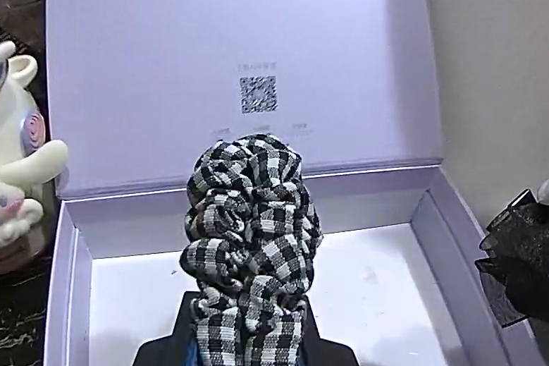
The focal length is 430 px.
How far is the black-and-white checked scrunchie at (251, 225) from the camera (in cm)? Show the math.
True size ~ 2.9 cm
Opposite edges: (191, 307), (311, 317)
Apparent size = sqrt((311 - 191)**2 + (317 - 307)**2) = 120 px
Distance = focal length * true size / apparent size = 430 * 2.9 / 120 = 10.4 cm
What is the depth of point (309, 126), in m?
0.23
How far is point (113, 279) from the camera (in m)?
0.25
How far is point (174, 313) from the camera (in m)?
0.23
